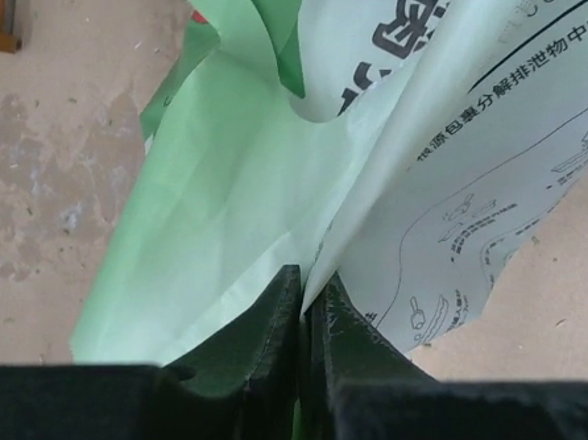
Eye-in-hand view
Q1. Estimate depth: point column 261, row 303. I need it in inches.
A1. 4.4 inches

Q2. Would you say point column 502, row 322 lies more than 20 inches from where the camera is? (yes/no)
A2. no

Q3. Between point column 44, row 164 and point column 398, row 48, which is nearer the lens?
A3. point column 398, row 48

Q4. What's the camera's distance to point column 74, row 293? I need it in inches.
A4. 14.2 inches

Q5. Not the pixel distance, the real one: how far is point column 502, row 322 from point column 44, row 164? I need it in inches.
A5. 11.9 inches

Q6. Find the distance between point column 169, row 7 and the camera. I need it in inches.
A6. 11.9 inches

Q7. camera to point column 82, row 131 distance pls
I need it in inches.
A7. 13.2 inches

